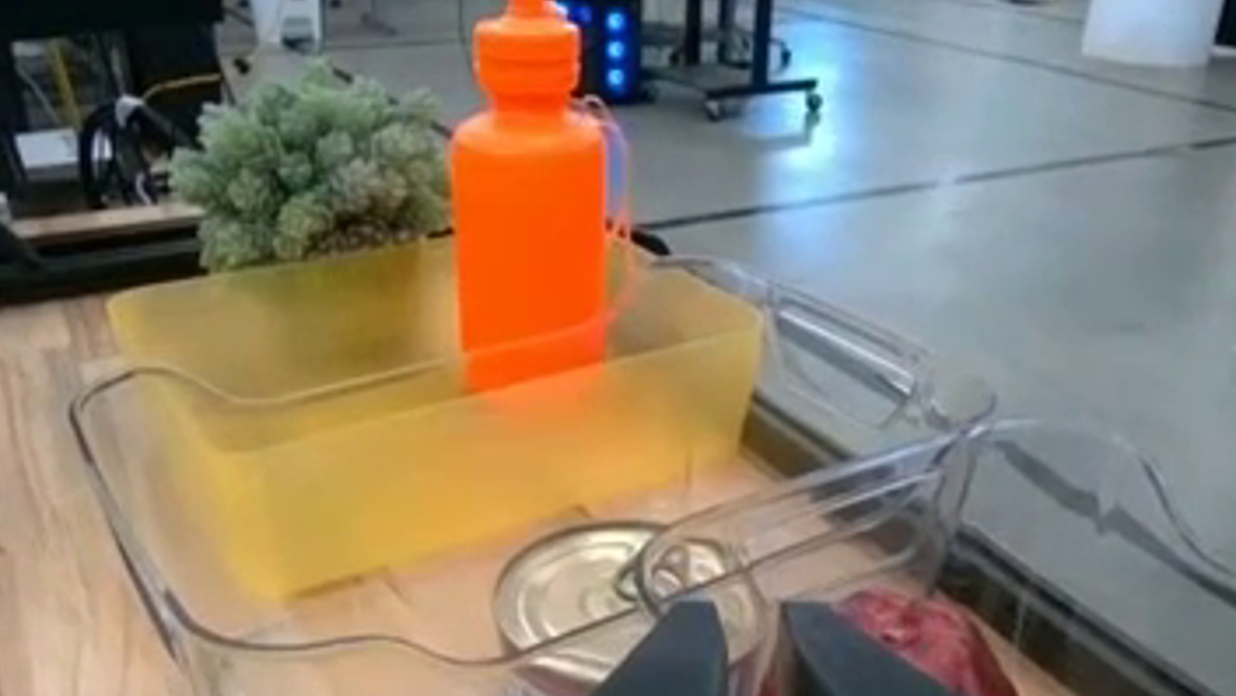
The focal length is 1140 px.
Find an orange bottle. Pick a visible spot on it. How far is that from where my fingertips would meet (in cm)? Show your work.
Where the fingertips would meet: at (752, 648), depth: about 10.9 cm
Orange bottle: at (530, 187), depth: about 51.5 cm
Forward = object depth - fingertip depth = 51.5 - 10.9 = 40.6 cm
Right of the fingertips: about -6.1 cm
Down from the fingertips: about -13.9 cm
Total distance = sqrt(forward^2 + right^2 + down^2) = sqrt(40.6^2 + (-6.1)^2 + (-13.9)^2) = 43.3 cm
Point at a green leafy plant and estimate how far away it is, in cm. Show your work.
Location: (320, 169)
Edges: (292, 75), (324, 254)
Apparent span = sqrt((324 - 292)^2 + (254 - 75)^2) = 182 px
Real span: about 9.4 cm
Depth = focal length * real span / apparent span = 1140 * 9.4 / 182 = 58.9 cm
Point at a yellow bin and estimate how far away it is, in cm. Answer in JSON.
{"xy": [400, 431], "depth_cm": 42.4}
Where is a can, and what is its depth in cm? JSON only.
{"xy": [589, 582], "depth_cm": 36.9}
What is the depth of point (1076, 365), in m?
2.792
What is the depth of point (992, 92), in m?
5.442
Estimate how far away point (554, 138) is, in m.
0.513
